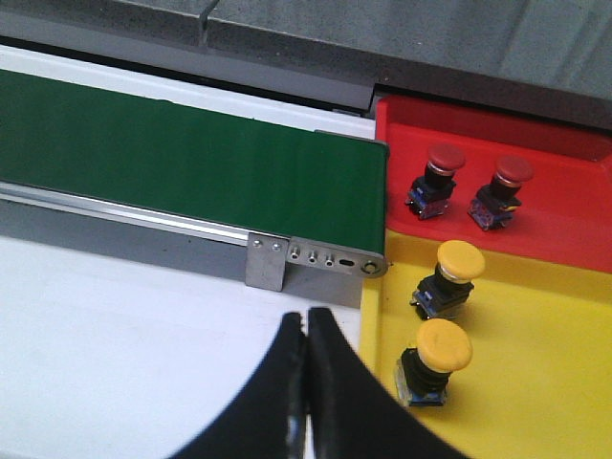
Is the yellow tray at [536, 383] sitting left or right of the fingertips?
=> Hmm, right.
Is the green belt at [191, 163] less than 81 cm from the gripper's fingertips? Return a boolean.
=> true
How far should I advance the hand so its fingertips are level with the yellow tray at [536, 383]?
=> Approx. 21.8 cm.
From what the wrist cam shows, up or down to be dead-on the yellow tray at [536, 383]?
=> Direction: down.
